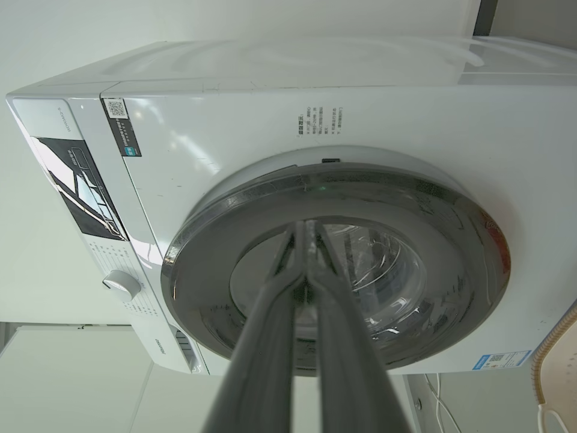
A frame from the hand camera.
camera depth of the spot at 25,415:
1.206 m.
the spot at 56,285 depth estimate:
1.405 m.
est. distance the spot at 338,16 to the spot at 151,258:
0.757 m.
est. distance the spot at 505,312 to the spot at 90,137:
0.714 m.
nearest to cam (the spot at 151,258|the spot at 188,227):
The spot at 188,227.
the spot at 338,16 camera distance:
0.770 m.
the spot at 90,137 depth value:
0.339 m.
